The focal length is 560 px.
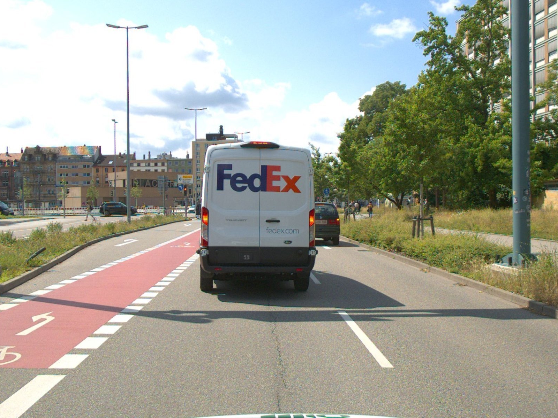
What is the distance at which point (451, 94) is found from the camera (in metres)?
44.8

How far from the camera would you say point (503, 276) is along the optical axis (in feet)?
34.4

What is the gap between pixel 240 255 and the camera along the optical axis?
921 cm

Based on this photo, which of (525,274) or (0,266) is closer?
(525,274)

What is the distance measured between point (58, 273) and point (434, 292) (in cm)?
788

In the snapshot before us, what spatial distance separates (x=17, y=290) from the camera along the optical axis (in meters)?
9.94

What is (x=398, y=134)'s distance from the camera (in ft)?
58.6

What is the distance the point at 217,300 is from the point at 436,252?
719 cm

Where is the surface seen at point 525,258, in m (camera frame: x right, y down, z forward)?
(4.18, 0.81, 9.59)

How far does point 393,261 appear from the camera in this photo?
16.3 meters

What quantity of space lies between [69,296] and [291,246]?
3.75m

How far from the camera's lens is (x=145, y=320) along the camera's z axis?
24.7ft

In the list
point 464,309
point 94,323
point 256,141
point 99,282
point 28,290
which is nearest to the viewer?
point 94,323

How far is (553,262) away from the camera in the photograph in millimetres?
9309

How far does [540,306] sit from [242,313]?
4.55 m

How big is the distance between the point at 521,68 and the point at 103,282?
9.17 m

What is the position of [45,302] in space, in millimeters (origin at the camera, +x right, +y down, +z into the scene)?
(-3658, 1390, 8787)

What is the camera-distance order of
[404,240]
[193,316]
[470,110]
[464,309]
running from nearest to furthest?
[193,316] < [464,309] < [404,240] < [470,110]

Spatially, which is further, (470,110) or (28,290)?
(470,110)

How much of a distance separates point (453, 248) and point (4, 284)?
10.0m

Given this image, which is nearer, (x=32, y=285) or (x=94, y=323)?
(x=94, y=323)

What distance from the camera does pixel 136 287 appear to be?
10.6 m

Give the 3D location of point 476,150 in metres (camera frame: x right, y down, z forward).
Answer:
(12.62, -3.59, 36.12)
